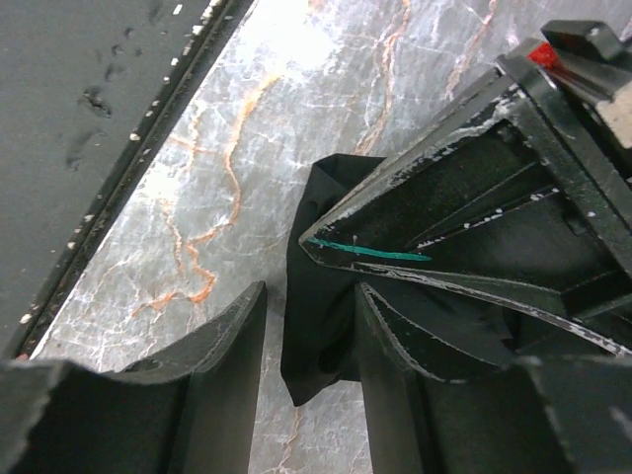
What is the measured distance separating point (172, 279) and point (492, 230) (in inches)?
4.37

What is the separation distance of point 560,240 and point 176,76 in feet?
0.409

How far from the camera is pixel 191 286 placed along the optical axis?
0.147 m

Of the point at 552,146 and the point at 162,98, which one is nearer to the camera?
the point at 552,146

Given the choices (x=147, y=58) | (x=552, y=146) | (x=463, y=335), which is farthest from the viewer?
(x=463, y=335)

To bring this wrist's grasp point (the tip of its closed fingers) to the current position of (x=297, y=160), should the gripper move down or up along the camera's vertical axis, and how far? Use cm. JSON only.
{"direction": "up", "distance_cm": 4.9}

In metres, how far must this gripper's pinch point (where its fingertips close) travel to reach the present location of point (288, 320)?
0.017

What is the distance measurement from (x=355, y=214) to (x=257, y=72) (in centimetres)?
6.0

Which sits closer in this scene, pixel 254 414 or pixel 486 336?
pixel 254 414

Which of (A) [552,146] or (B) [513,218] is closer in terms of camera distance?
(A) [552,146]

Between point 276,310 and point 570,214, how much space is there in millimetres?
106

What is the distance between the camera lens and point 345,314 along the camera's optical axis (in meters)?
0.159

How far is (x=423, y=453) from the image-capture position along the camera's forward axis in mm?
62

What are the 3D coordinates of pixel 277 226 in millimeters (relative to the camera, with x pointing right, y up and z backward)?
(-14, 4, -148)

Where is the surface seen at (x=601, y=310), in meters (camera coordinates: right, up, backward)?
(0.075, -0.019, -0.100)

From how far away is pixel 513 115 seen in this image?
0.260 feet

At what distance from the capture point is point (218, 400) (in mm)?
72

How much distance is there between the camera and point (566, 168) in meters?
0.081

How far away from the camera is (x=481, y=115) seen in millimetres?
83

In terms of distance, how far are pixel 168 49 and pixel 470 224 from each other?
0.353ft

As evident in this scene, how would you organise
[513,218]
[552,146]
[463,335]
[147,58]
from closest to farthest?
1. [552,146]
2. [513,218]
3. [147,58]
4. [463,335]

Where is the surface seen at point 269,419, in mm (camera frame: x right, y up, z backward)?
(-20, -81, -171)

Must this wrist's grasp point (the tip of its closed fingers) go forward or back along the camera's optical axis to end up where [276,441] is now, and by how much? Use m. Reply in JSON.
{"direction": "forward", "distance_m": 0.026}

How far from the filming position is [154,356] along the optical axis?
80mm

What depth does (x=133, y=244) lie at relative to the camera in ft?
0.454

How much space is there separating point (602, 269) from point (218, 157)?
121 millimetres

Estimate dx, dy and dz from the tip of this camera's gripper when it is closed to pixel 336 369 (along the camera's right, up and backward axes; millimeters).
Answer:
(11, -35, -15)
